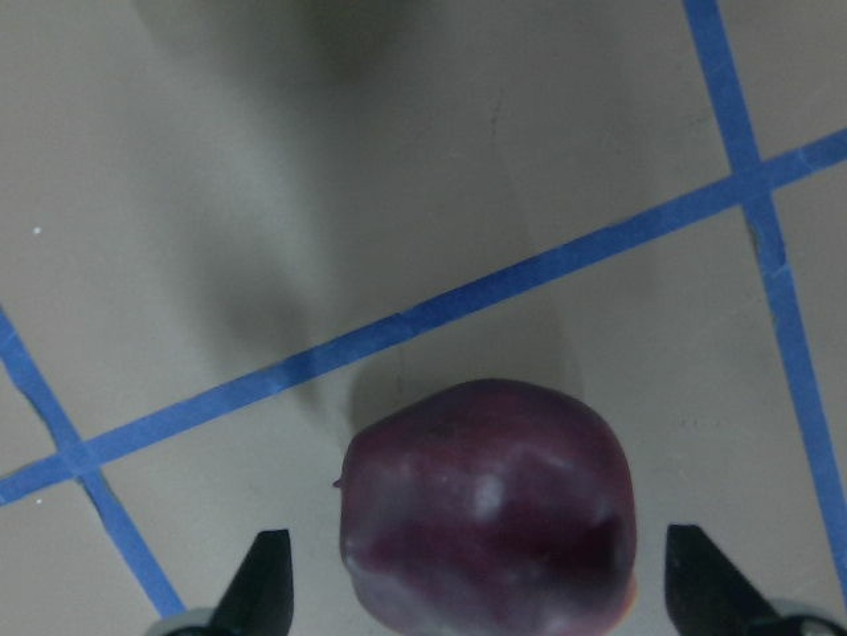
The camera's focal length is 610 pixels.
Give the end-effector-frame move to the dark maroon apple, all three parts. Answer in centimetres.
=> right: 0.3 centimeters; up: 1.1 centimeters; back: 0.7 centimeters
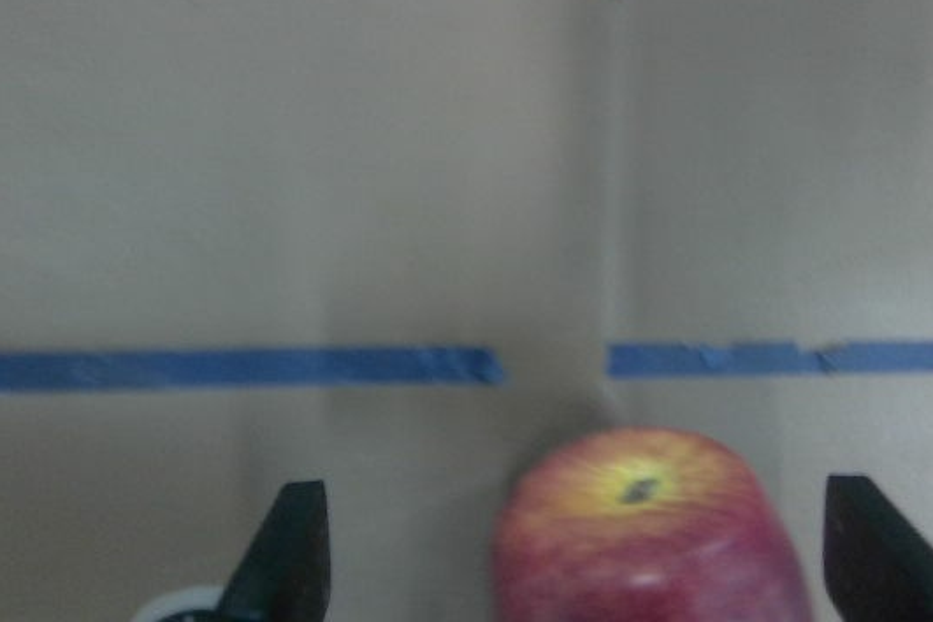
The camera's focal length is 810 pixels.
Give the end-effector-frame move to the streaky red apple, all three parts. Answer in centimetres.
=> right: 1.5 centimeters; down: 1.4 centimeters; forward: 1.4 centimeters
